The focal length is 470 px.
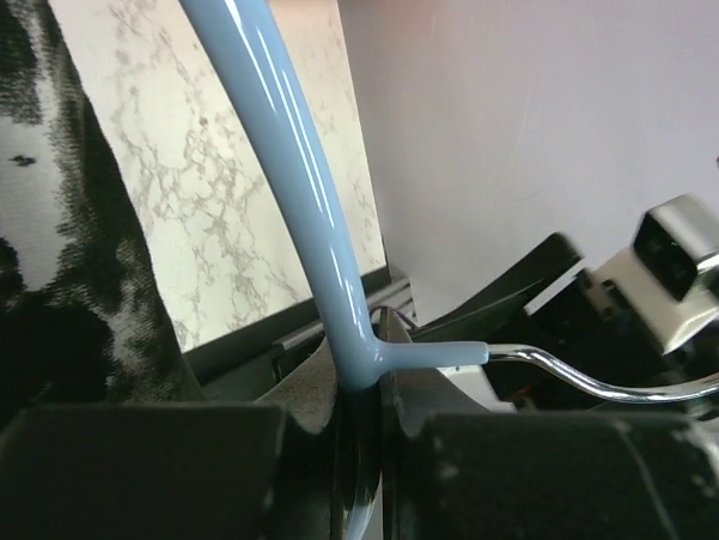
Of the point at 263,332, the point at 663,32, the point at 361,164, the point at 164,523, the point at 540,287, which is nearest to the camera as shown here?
the point at 164,523

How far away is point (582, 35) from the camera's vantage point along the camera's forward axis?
26.07 inches

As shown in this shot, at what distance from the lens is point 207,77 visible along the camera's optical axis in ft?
1.71

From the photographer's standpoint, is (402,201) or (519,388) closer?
(519,388)

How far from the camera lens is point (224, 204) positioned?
52.4cm

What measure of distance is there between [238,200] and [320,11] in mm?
388

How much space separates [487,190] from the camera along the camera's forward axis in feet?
2.54

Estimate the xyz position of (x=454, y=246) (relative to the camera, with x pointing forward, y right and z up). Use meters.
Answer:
(0.821, 0.167, 0.042)

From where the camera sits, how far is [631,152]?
2.180 feet

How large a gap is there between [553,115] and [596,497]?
771mm

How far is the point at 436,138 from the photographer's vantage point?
79.2 cm

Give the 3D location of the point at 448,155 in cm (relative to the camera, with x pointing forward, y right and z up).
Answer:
(78.9, 15.0, 19.5)

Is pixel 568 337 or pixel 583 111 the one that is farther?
pixel 583 111

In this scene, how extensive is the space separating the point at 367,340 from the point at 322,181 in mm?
33

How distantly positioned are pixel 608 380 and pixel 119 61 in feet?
1.54

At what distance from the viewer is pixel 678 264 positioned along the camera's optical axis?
22.7 centimetres

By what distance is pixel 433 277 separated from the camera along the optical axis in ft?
2.80

